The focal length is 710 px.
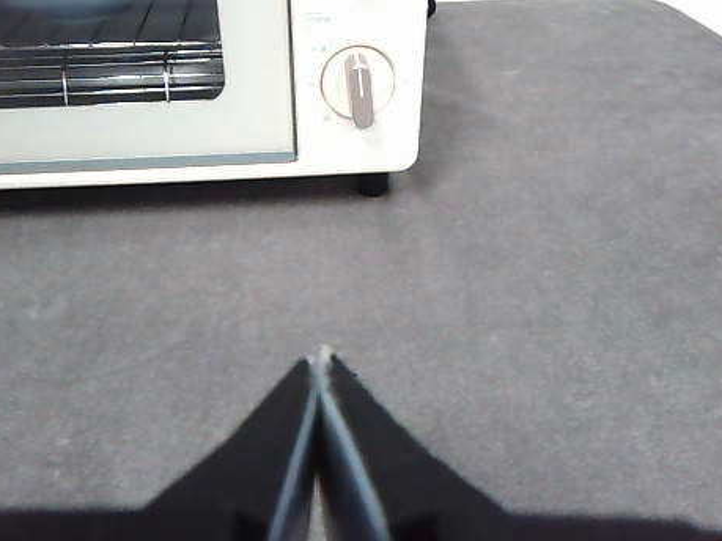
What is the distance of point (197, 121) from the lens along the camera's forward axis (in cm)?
35.1

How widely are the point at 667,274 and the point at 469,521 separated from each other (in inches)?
13.03

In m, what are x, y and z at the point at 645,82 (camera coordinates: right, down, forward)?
(0.220, -0.146, 0.559)

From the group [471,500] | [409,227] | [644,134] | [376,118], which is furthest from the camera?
[644,134]

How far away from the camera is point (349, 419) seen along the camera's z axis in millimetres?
104

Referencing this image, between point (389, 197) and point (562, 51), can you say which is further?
point (562, 51)

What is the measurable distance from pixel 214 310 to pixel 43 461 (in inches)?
3.84

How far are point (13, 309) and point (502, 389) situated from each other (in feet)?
0.713

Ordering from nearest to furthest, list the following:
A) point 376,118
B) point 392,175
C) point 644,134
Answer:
1. point 376,118
2. point 392,175
3. point 644,134

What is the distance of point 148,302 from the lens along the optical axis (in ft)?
1.064

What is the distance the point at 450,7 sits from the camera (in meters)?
0.713

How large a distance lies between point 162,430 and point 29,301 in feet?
0.350

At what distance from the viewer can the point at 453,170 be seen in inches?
17.23

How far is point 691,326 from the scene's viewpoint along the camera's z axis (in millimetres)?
328

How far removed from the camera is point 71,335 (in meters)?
0.304

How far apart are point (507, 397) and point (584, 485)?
0.145 ft

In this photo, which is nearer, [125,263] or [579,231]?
[125,263]

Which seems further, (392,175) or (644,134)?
(644,134)

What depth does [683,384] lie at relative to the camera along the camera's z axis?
0.978ft

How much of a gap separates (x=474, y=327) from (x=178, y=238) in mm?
159

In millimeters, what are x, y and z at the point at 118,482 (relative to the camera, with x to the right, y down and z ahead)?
(-84, 73, 246)

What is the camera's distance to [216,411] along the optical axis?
0.274 meters

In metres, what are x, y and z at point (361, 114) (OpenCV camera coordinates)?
(0.000, -0.078, 0.348)
